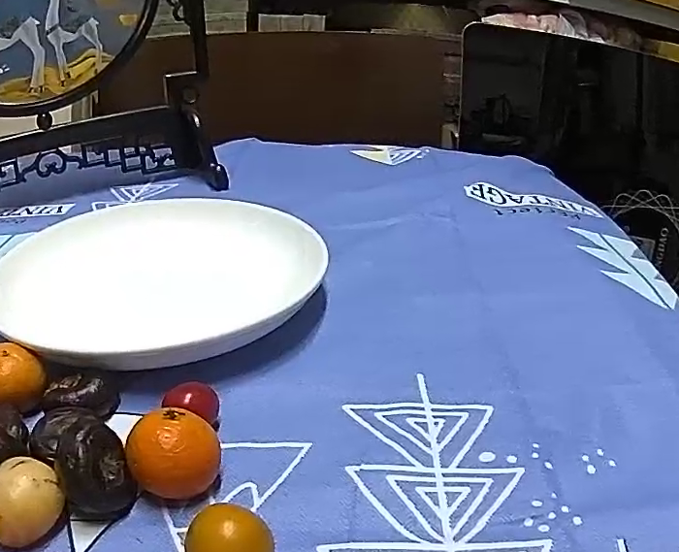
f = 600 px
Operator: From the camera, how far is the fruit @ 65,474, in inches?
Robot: 9
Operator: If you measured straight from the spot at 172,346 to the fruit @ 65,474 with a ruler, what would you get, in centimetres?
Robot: 10
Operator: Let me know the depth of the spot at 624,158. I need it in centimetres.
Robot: 126
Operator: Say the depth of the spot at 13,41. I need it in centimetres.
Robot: 56
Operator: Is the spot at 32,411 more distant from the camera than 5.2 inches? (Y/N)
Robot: Y
